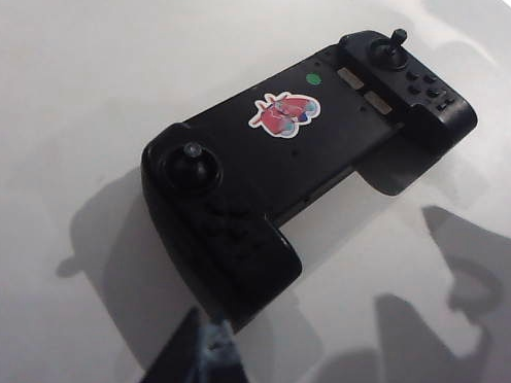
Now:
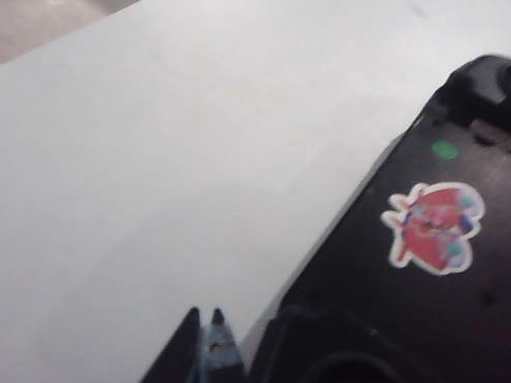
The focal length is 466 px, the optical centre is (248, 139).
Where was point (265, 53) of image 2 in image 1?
[230, 15]
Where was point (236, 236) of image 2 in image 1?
[175, 107]
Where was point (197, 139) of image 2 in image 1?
[168, 55]
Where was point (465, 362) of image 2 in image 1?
[267, 173]
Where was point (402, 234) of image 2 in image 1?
[262, 113]
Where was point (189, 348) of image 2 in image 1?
on the gripper
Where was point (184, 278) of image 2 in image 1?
[139, 119]
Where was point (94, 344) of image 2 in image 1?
[83, 135]
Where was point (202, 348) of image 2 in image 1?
on the gripper
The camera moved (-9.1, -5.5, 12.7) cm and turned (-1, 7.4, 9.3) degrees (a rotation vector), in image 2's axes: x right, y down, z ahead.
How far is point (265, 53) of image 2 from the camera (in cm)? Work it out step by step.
Same point in image 1: (230, 15)
Lens distortion: small
Without the rotation = (230, 15) rotated by (1, -7.4, -9.3) degrees = (148, 14)
Parallax in x = 148 − 265 = -117 px
Pixels from centre = 148 − 248 = -100 px
Depth = (focal length × move right − pixels from centre × move ahead) ÷ parallax = (466 × (-9.1) − (-100) × 12.7) ÷ (-117) = (-4240.6 − (-1270)) ÷ (-117) = -2970.6 ÷ (-117) = 25.4 cm
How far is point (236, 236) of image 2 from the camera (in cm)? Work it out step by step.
Same point in image 1: (175, 107)
Lens distortion: small
Without the rotation = (175, 107) rotated by (1, -7.4, -9.3) degrees = (107, 115)
Parallax in x = 107 − 236 = -129 px
Pixels from centre = 107 − 248 = -141 px
Depth = (focal length × move right − pixels from centre × move ahead) ÷ parallax = (466 × (-9.1) − (-141) × 12.7) ÷ (-129) = (-4240.6 − (-1790.7)) ÷ (-129) = -2449.9 ÷ (-129) = 19.0 cm
